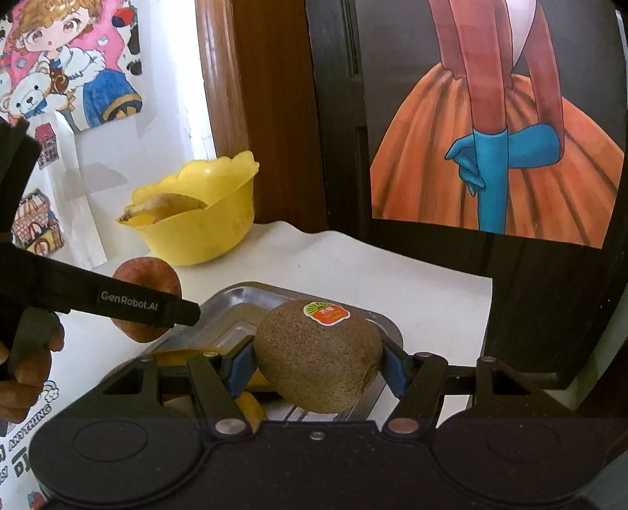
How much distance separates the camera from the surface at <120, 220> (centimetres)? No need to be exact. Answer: Approximately 32 centimetres.
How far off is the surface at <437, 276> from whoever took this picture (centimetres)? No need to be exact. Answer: Approximately 32 centimetres.
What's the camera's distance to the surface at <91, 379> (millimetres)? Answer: Approximately 219 millimetres.
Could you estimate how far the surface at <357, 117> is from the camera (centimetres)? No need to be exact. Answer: Approximately 56 centimetres.
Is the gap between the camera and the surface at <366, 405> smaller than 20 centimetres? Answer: Yes.
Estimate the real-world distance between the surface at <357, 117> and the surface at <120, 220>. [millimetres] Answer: Approximately 475 millimetres.
